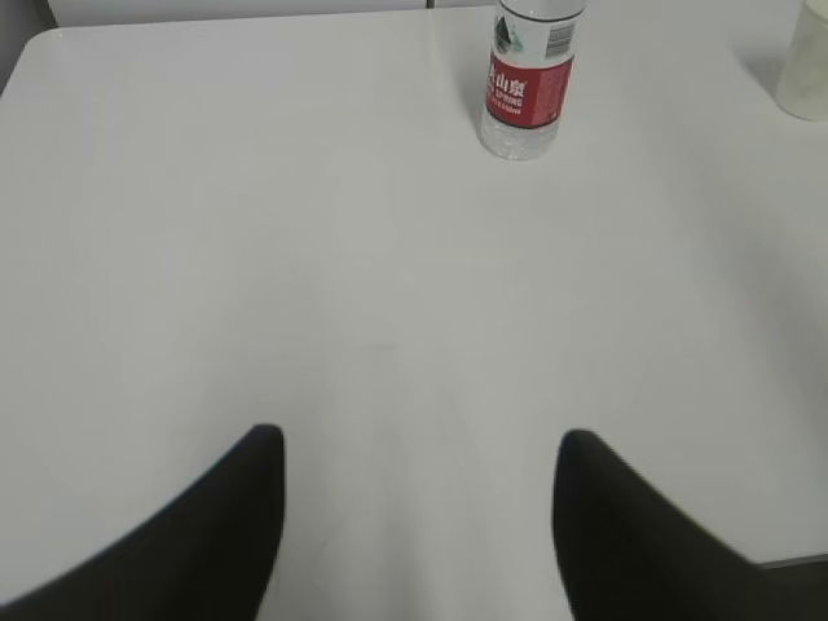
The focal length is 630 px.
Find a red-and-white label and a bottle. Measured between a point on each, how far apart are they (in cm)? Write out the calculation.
Red-and-white label: at (524, 97), depth ≈ 39.4 cm
Bottle: at (531, 65), depth ≈ 37.3 cm
Difference in the image plane ≈ 1.2 cm
Depth difference = 39.4 − 37.3 = 2.1 cm
Distance = √(difference in the image plane² + depth difference²) = √(1.2² + 2.1²) = 2.4 cm
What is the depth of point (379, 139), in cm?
45.9
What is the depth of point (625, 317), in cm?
35.5
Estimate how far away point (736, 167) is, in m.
0.437
